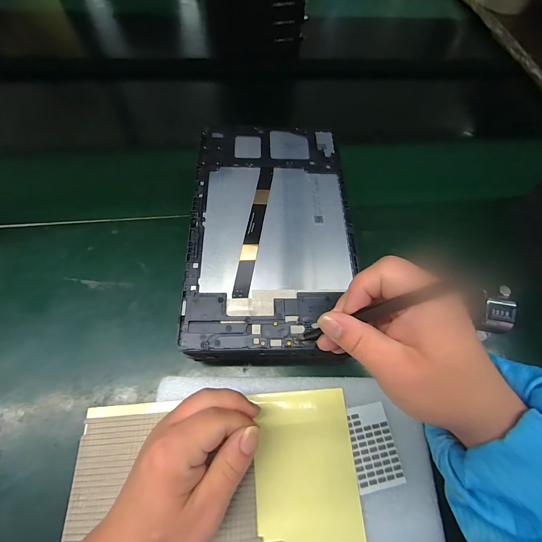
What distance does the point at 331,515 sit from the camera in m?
0.245

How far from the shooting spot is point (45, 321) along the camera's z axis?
11.99 inches

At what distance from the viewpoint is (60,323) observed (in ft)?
1.000

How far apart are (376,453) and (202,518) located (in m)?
0.155

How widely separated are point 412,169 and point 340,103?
0.249 meters

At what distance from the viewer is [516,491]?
0.158m

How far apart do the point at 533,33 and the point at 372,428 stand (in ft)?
2.711

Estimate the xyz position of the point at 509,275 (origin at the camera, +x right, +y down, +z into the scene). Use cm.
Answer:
(31.3, 0.3, 38.0)

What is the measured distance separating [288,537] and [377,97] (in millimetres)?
680

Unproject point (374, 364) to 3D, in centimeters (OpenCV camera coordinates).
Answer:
(6.3, 5.5, 17.9)

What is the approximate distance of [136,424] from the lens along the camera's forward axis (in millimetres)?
270

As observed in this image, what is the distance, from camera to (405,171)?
475 millimetres

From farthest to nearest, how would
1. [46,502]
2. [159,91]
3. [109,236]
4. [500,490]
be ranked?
[159,91] → [109,236] → [46,502] → [500,490]

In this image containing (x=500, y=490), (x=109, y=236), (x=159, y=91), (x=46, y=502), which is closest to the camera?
(x=500, y=490)

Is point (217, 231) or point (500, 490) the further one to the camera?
point (217, 231)

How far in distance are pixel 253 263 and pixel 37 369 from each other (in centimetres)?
23.2

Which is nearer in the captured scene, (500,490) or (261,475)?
(500,490)

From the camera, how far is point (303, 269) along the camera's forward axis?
0.840 feet

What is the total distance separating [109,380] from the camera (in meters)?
0.286

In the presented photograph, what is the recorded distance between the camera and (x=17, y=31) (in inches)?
31.88

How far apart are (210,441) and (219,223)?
0.172m

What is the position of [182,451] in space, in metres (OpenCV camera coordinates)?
(-0.055, 0.111, 0.190)
